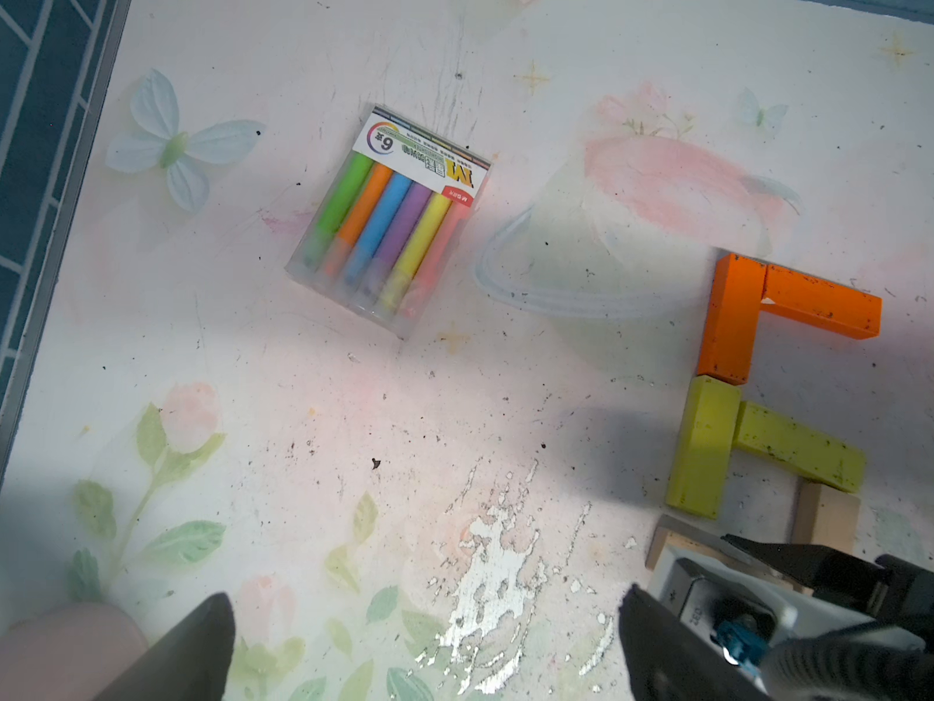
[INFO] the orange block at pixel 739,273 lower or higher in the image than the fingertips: Higher.
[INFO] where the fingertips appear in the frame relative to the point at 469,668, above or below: Above.
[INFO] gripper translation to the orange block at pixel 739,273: 236 millimeters right, 17 millimeters up, 233 millimeters forward.
